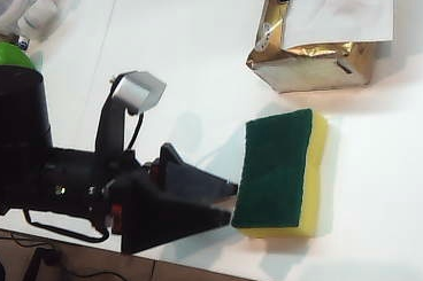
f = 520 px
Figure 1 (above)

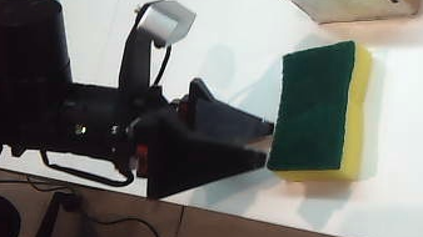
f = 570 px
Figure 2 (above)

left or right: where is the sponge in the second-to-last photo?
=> right
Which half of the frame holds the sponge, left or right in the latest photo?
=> right
